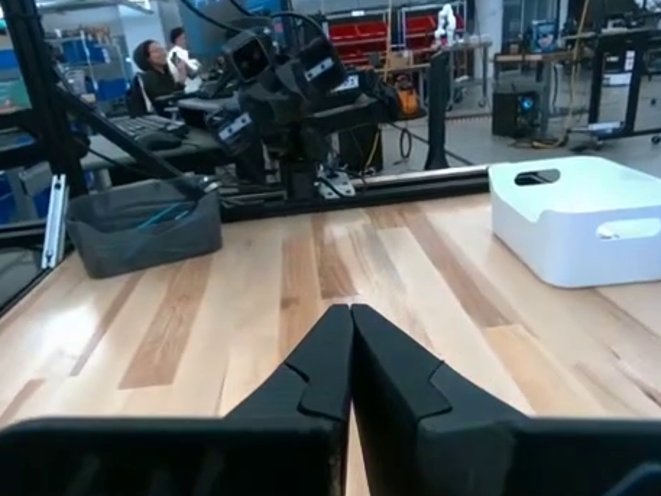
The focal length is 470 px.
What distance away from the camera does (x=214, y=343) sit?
16.74 inches

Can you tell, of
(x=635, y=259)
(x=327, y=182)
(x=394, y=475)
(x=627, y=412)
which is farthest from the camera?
(x=327, y=182)

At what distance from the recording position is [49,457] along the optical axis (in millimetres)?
34

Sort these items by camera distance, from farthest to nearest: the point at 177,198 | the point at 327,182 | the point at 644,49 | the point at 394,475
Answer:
the point at 644,49 → the point at 327,182 → the point at 177,198 → the point at 394,475

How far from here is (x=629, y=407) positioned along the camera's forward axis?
0.319 m

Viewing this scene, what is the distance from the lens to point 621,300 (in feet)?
1.449

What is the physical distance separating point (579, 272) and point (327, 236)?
314mm

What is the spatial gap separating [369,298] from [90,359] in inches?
10.64

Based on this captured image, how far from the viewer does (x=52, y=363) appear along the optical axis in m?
0.410

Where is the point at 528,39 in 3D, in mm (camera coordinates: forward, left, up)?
(4411, -1823, 1928)

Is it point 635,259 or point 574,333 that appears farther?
point 635,259

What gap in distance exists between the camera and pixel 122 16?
3.486 metres

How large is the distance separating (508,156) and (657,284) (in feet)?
12.435

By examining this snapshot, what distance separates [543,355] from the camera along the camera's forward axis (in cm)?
37.6

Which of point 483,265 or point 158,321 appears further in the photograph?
point 483,265

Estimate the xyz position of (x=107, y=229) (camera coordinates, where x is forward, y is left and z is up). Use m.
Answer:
(0.687, 0.336, 0.029)

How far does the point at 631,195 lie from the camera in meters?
0.536

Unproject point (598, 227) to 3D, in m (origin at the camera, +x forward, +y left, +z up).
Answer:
(0.436, -0.241, 0.018)

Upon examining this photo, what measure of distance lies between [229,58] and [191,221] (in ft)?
0.692

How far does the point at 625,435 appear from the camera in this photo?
36mm

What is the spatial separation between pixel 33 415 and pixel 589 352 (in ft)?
1.418

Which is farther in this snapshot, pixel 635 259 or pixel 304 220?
pixel 304 220

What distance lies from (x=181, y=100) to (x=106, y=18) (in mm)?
2638
